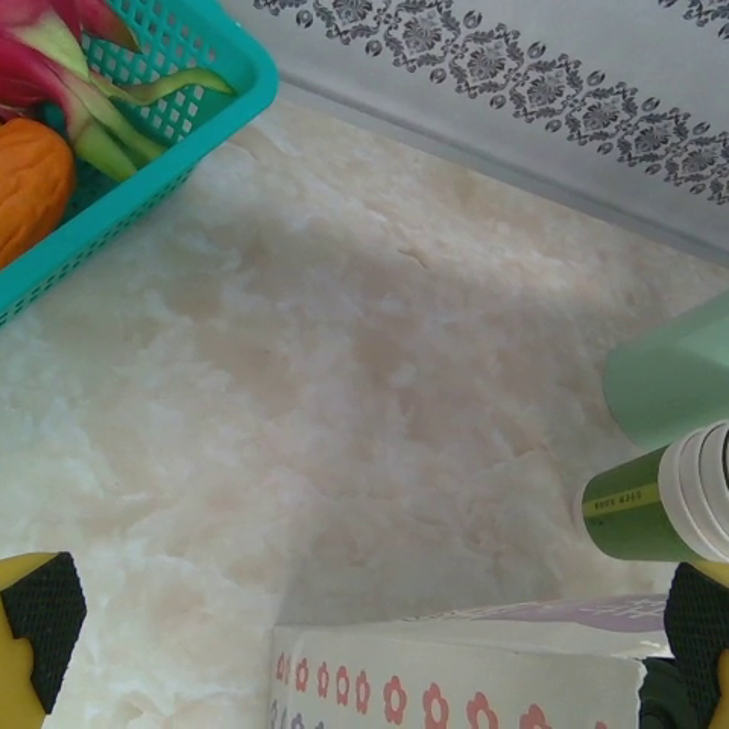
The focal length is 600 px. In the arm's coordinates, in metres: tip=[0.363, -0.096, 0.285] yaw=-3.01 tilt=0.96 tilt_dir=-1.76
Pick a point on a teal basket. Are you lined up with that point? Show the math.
Teal basket: pixel (183, 34)
Going straight down, the gripper lands at: (163, 626)
Gap right in the image ≈ -0.049 m, ignoring height (the point only appears right of the landing spot because of the viewpoint)
Gap up in the image ≈ 0.327 m
Image right, in the arm's axes = (cos(yaw), sin(yaw)) = (cos(-3.01), sin(-3.01)) = (-0.991, -0.131)
Image up, in the arm's axes = (-sin(yaw), cos(yaw)) = (0.131, -0.991)
Move = gap right × image right + gap up × image up = -0.049 × (-0.991, -0.131) + 0.327 × (0.131, -0.991) = (0.091, -0.318) m
Goal = tip + move = (0.363, -0.096) + (0.091, -0.318) = (0.454, -0.414) m
Length of the move = √(0.091² + (-0.318)²) = 0.331 m
Lined up (within 0.02 m)? 0.331 ≥ 0.02, so no
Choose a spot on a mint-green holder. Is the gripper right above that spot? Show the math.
Mint-green holder: pixel (722, 360)
Going straight down, the gripper lands at: (163, 626)
Gap right in the image ≈ 0.337 m
Gap up in the image ≈ 0.176 m
Image right, in the arm's axes = (cos(yaw), sin(yaw)) = (cos(-3.01), sin(-3.01)) = (-0.991, -0.131)
Image up, in the arm's axes = (-sin(yaw), cos(yaw)) = (0.131, -0.991)
Move = gap right × image right + gap up × image up = 0.337 × (-0.991, -0.131) + 0.176 × (0.131, -0.991) = (-0.311, -0.219) m
Goal = tip + move = (0.363, -0.096) + (-0.311, -0.219) = (0.052, -0.315) m
Length of the move = √((-0.311)² + (-0.219)²) = 0.380 m
Lined up (within 0.02 m)? 0.380 ≥ 0.02, so no
